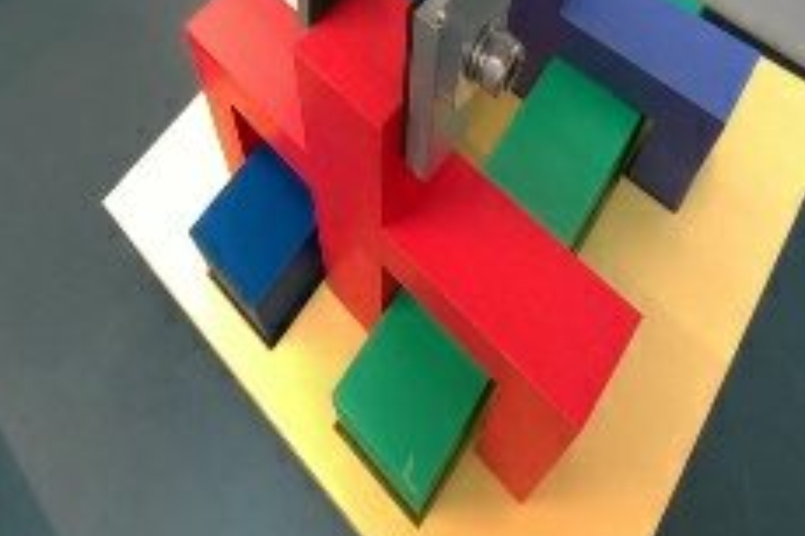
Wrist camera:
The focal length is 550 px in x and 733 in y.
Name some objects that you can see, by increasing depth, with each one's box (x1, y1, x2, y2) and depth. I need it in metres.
- green block: [332, 291, 490, 518]; 0.170 m
- blue block: [189, 144, 322, 347]; 0.197 m
- green block: [483, 60, 640, 245]; 0.201 m

